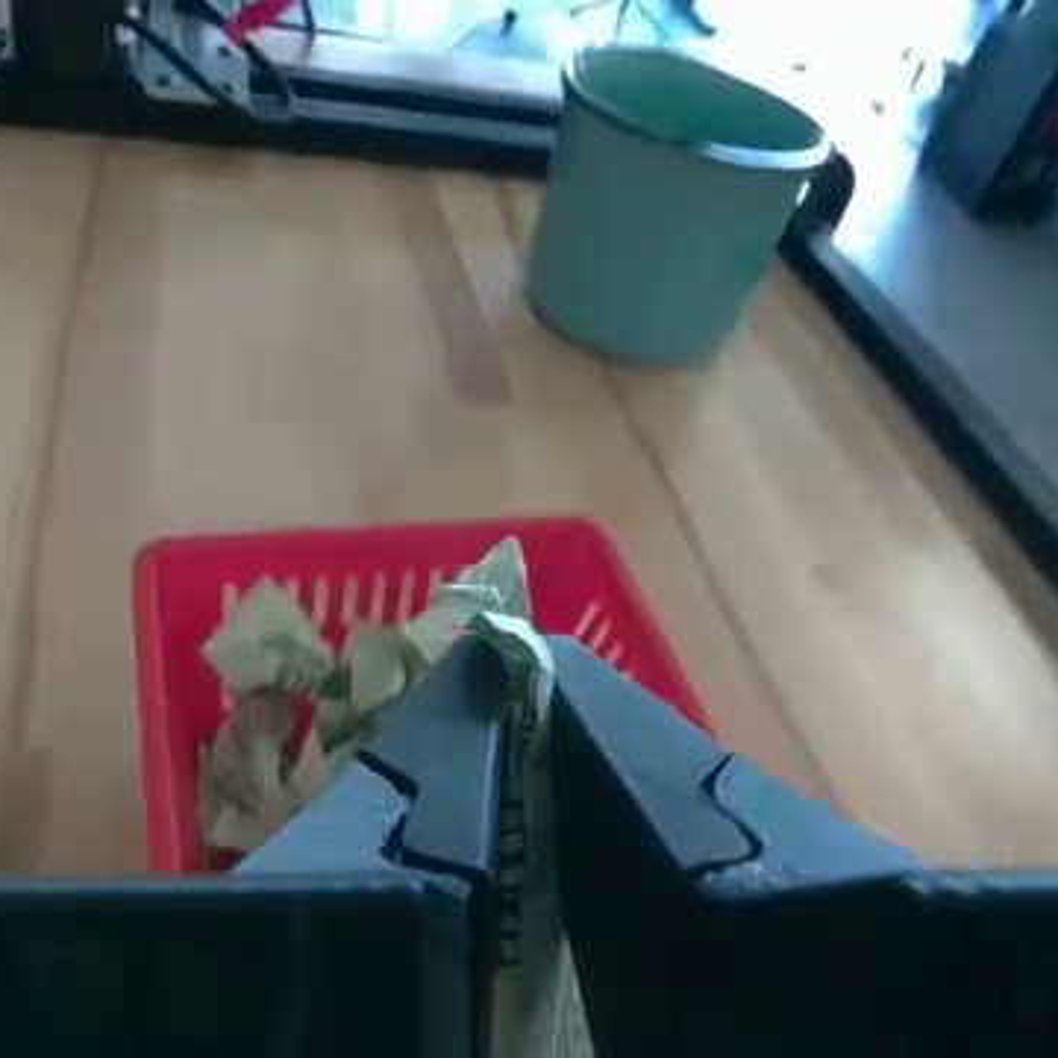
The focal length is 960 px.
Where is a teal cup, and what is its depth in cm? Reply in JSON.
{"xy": [680, 201], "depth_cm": 35.5}
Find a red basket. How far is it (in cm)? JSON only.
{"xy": [174, 601], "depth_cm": 20.8}
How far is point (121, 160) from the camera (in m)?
0.457
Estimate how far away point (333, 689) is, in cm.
21.8
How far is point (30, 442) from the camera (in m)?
0.304
